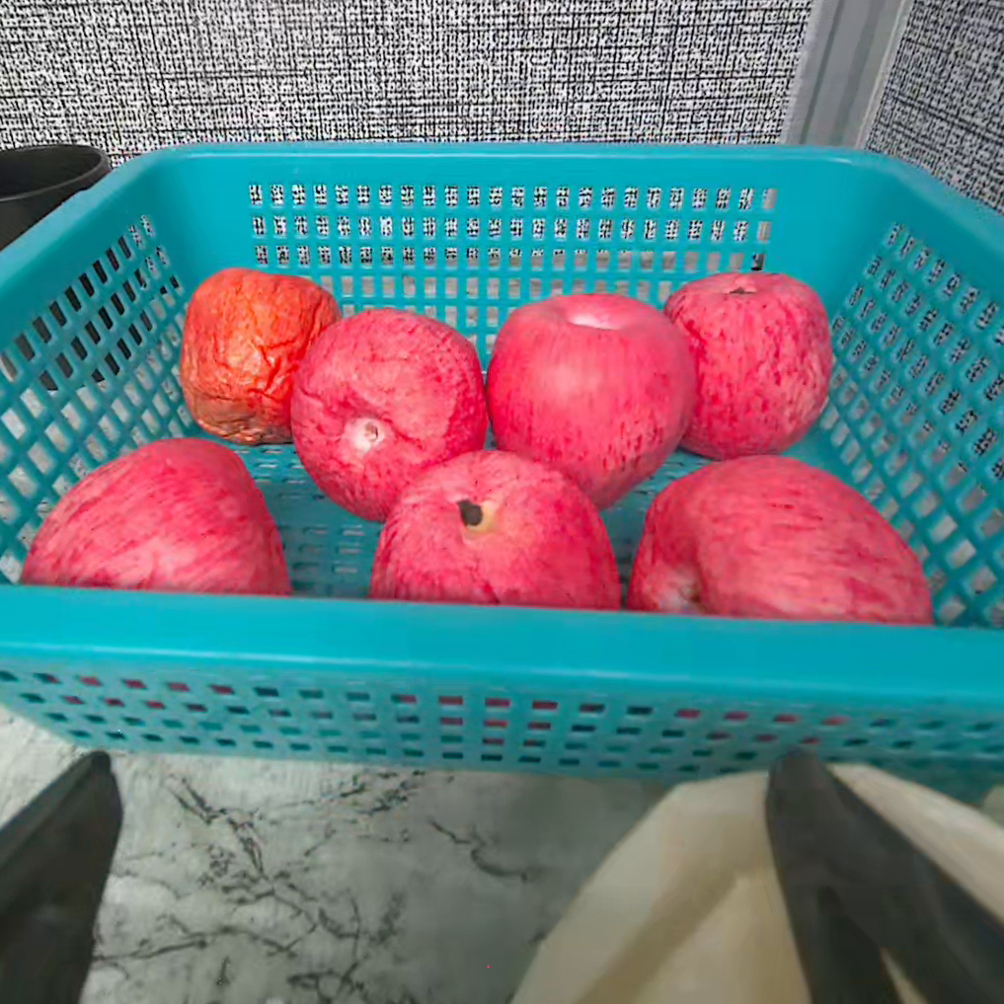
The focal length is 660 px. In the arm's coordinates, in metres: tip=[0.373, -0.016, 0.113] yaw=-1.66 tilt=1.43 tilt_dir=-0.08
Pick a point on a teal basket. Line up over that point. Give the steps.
Teal basket: at (486, 653)
Going straight down, the gripper lands: below the image
Error right in the image ≈ 0.006 m
Error up in the image ≈ 0.021 m
Image right, in the arm's axes = (cos(yaw), sin(yaw)) = (cos(-1.66), sin(-1.66)) = (-0.089, -0.996)
Image up, in the arm's axes = (-sin(yaw), cos(yaw)) = (0.996, -0.089)
Move = error right × image right + error up × image up = 0.006 × (-0.089, -0.996) + 0.021 × (0.996, -0.089) = (0.020, -0.008) m
New position = tip + move = (0.373, -0.016) + (0.020, -0.008) = (0.393, -0.024) m
Distance to move = √(0.020² + (-0.008)²) = 0.022 m
Lined up already (within 0.02 m)? 0.022 ≥ 0.02, so no
